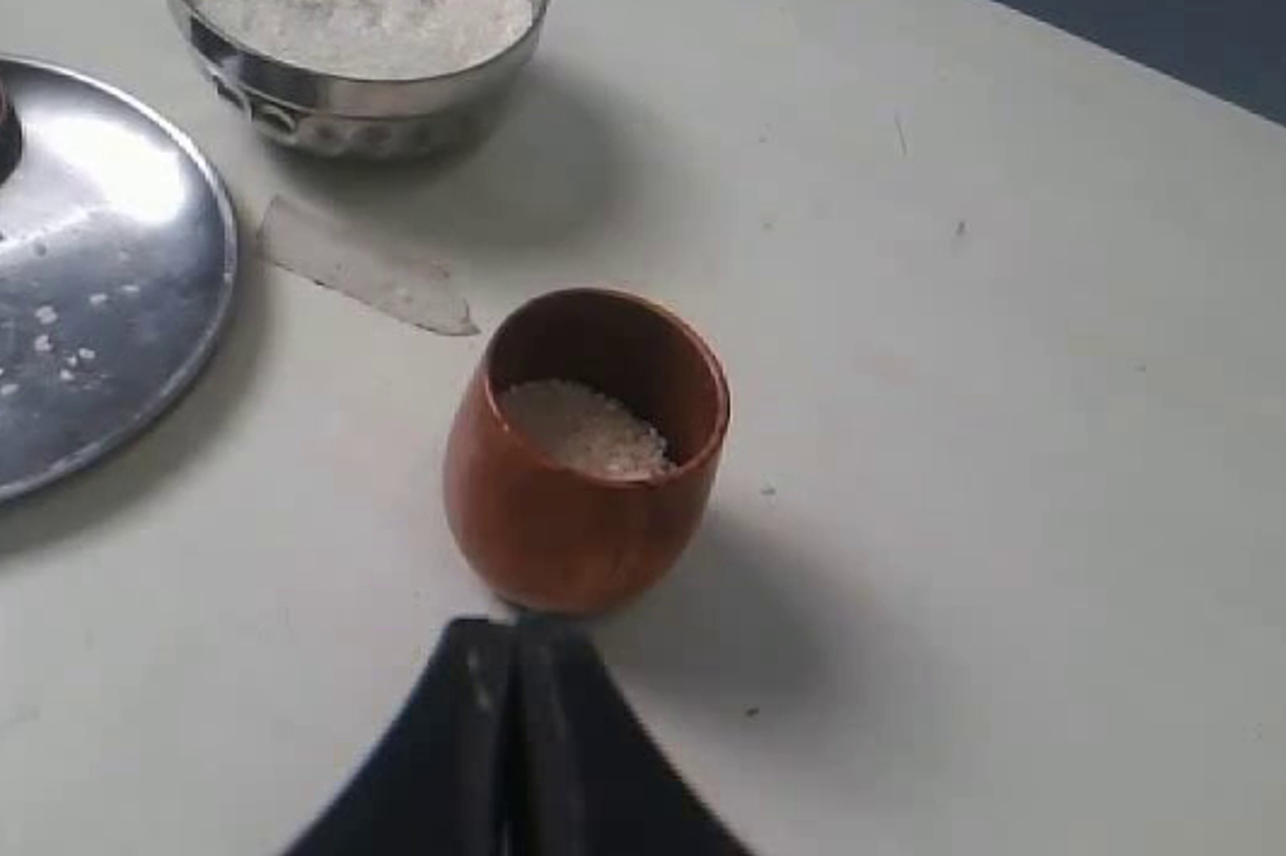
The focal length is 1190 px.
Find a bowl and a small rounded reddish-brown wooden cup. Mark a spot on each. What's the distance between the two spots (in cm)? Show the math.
Bowl: pixel (337, 117), depth ≈ 40.1 cm
Small rounded reddish-brown wooden cup: pixel (562, 540), depth ≈ 30.4 cm
Gap across the image ≈ 14.8 cm
Depth gap = 40.1 - 30.4 = 9.7 cm
Total distance = √(gap across the image² + depth gap²) = √(14.8² + 9.7²) = 17.7 cm
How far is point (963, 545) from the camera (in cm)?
38.9
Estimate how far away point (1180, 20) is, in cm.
57.9
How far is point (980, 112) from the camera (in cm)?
54.0
